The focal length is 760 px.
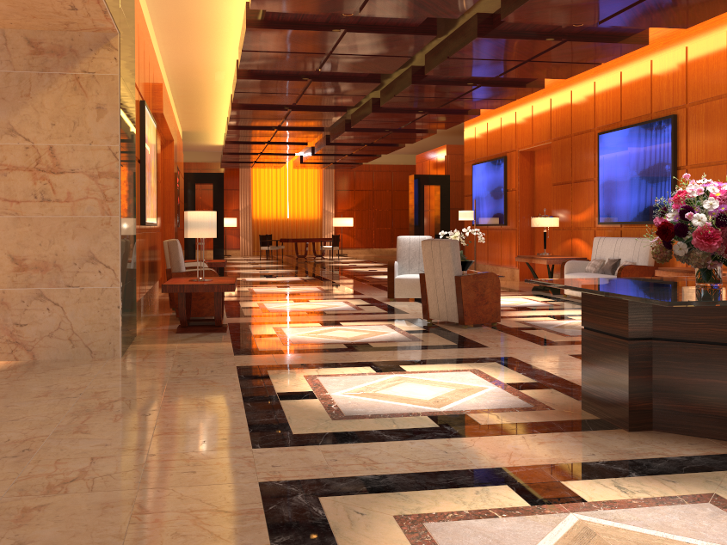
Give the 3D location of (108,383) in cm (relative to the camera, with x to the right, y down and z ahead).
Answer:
(-179, 78, 535)

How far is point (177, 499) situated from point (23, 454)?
3.53 ft

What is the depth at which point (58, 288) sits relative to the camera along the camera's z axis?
248 inches

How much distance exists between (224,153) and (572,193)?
12.2 metres

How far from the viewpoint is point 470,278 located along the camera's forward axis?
8218 millimetres

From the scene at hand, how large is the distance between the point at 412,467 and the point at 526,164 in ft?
41.6

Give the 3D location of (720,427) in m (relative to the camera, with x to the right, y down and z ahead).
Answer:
(1.81, 0.78, 3.97)

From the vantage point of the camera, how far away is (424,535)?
9.02 ft

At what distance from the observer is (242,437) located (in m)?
3.98

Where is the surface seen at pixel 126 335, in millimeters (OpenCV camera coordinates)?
(-2120, 565, 6811)

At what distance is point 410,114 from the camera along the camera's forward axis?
14.6 m

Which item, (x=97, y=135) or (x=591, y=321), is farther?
(x=97, y=135)

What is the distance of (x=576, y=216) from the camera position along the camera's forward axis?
13.0 metres

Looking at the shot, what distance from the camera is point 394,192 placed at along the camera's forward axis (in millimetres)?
31722

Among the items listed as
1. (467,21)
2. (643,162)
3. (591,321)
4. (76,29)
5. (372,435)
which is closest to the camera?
(372,435)

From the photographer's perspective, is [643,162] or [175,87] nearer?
[643,162]

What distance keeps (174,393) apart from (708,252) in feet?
11.0

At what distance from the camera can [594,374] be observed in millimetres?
4466

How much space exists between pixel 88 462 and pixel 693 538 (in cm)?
256

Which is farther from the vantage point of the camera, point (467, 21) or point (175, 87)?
point (175, 87)

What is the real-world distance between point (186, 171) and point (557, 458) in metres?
27.9

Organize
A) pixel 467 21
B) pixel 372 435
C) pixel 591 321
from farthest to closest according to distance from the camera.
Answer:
pixel 467 21
pixel 591 321
pixel 372 435

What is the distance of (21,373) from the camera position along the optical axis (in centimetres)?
571
